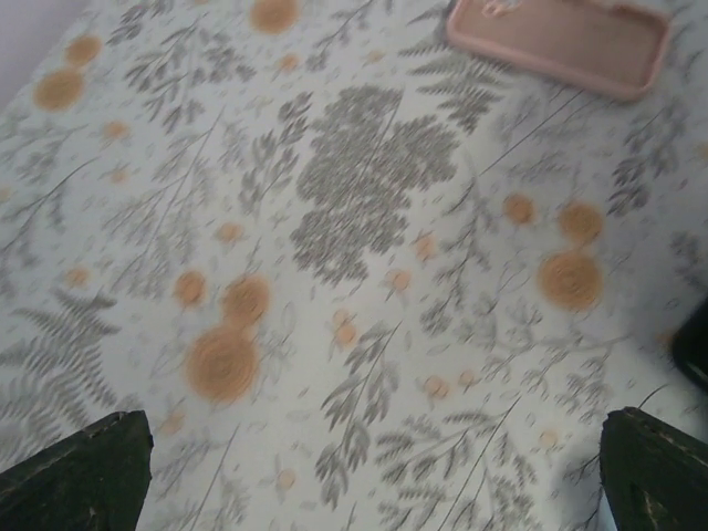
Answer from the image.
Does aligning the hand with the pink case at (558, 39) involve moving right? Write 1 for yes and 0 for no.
1
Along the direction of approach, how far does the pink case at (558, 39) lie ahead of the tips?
32.1 centimetres.
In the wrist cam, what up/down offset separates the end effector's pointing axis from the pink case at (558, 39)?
7.4 centimetres up.
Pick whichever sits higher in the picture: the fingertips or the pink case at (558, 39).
The pink case at (558, 39).
